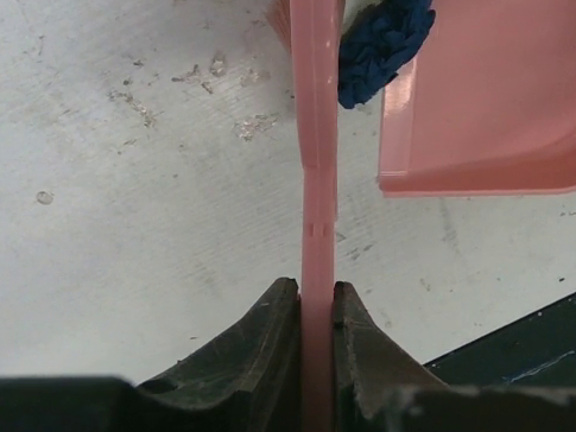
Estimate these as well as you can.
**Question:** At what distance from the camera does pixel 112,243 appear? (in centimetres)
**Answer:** 26.2 centimetres.

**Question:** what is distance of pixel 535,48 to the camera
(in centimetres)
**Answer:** 23.8 centimetres.

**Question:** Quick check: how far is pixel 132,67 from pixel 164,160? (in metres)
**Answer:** 0.044 metres.

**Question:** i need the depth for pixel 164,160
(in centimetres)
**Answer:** 24.3 centimetres.

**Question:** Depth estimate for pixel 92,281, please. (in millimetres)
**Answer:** 272 millimetres.

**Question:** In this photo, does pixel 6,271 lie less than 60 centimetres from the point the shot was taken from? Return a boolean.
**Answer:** True

